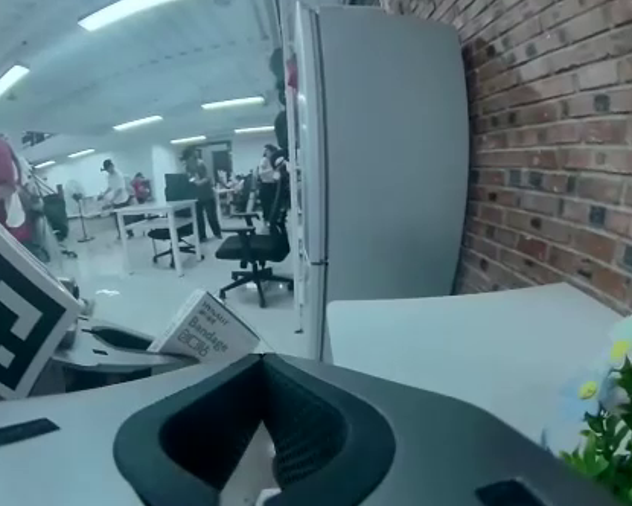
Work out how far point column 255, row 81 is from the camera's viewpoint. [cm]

306.0 cm

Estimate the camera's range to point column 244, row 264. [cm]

183.8 cm

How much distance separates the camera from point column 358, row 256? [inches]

29.7 in

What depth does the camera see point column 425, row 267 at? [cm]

79.5 cm

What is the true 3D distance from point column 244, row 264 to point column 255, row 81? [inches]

123.1 in

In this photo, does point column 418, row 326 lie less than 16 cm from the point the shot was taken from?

no

